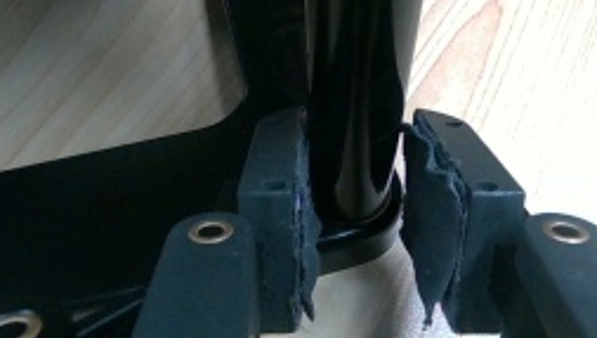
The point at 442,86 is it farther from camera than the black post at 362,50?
Yes

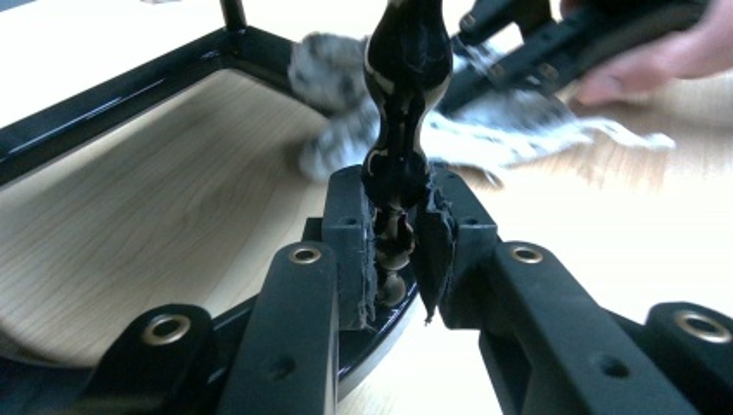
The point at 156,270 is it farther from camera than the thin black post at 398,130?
Yes

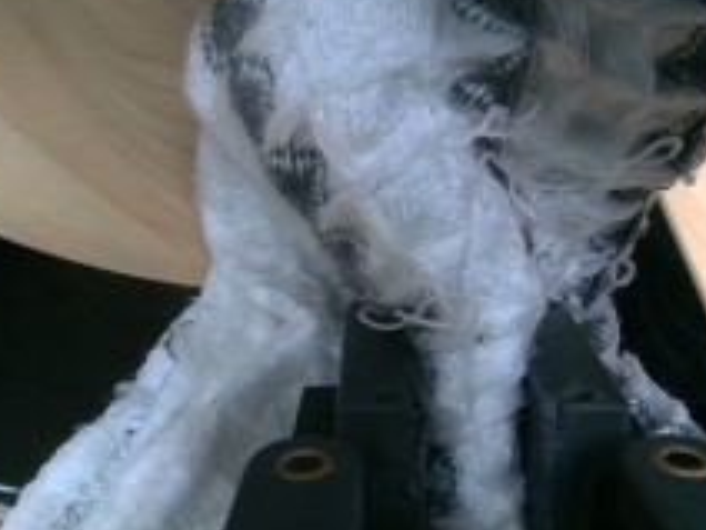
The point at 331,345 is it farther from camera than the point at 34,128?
No

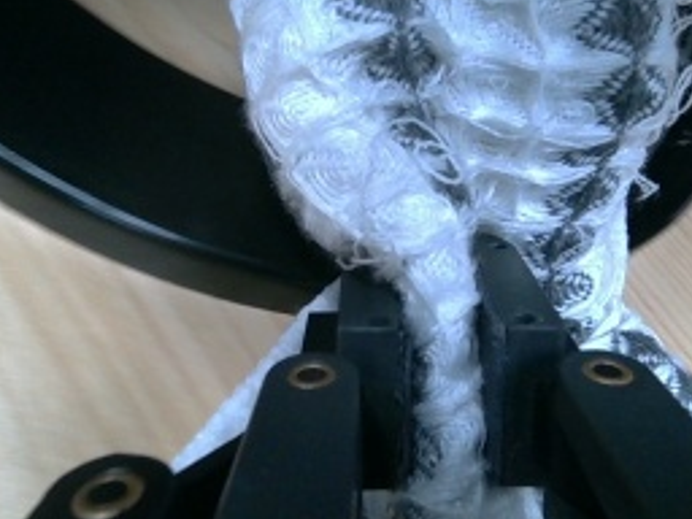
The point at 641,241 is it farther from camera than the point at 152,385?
Yes

